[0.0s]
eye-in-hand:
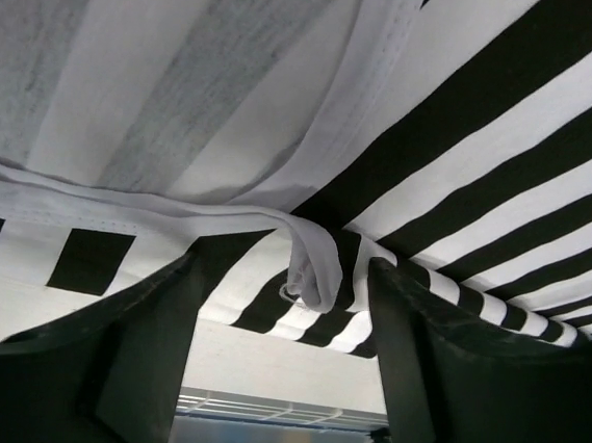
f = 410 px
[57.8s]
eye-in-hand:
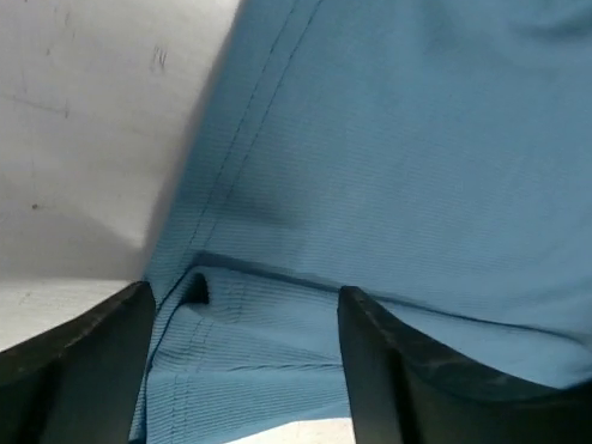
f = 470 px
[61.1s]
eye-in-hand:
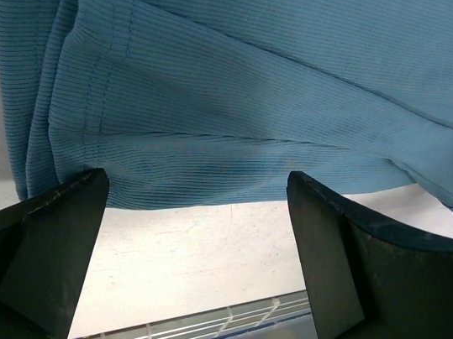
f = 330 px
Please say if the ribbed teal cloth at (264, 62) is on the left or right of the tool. Right.
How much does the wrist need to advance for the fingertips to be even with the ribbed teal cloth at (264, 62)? Approx. 2.8 centimetres.
